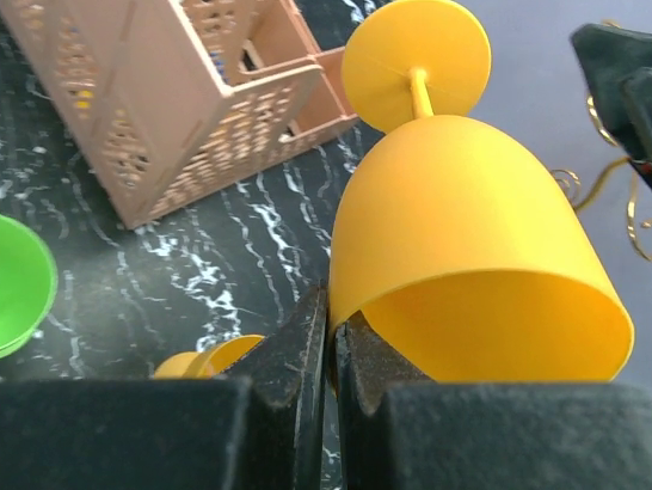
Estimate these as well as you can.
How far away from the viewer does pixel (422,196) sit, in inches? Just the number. 4.6
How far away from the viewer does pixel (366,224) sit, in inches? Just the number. 4.8
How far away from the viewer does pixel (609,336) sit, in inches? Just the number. 4.8
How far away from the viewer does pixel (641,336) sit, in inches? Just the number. 27.9
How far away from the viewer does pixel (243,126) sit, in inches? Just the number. 13.1
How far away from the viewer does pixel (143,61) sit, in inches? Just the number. 11.6
